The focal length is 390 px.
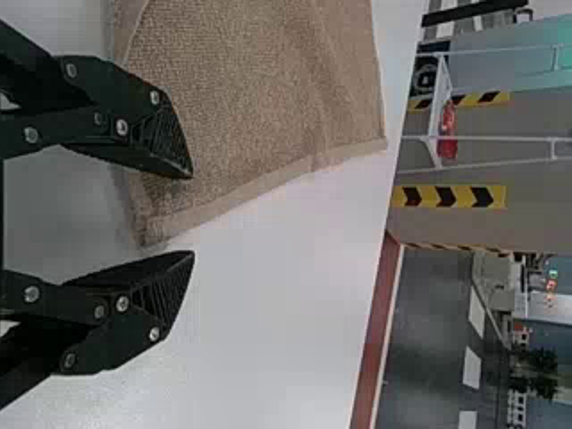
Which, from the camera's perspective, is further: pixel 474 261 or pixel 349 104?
pixel 474 261

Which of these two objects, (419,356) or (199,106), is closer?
(199,106)

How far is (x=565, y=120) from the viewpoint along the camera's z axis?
184.5cm

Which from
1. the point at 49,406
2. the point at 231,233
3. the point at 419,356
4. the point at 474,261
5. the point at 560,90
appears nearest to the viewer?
the point at 49,406

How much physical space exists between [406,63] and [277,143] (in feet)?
1.14

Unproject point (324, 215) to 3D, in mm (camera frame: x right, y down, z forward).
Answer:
(35, 1, 342)

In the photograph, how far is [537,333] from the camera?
37.829 feet

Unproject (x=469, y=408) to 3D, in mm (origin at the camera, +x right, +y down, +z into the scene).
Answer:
(2959, 3141, 5965)

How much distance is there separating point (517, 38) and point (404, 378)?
2.68 metres

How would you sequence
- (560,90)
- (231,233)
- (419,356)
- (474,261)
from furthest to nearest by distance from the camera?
1. (474,261)
2. (419,356)
3. (560,90)
4. (231,233)

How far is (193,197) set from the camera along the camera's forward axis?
206mm

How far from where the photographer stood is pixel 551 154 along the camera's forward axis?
164.6 cm

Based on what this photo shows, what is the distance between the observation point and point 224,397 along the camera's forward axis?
0.24m

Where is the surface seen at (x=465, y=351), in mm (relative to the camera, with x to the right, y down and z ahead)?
(2726, 2079, 5620)

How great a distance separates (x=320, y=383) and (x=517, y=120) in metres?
2.16

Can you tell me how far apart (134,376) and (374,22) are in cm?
42.0

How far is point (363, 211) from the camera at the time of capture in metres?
0.41

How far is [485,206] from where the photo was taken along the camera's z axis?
76.59 inches

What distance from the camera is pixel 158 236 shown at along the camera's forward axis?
18.9cm

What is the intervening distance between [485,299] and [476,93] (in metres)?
5.86

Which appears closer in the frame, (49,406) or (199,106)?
(49,406)

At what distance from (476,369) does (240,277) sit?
25.044 feet

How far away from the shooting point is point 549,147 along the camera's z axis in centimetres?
183.8
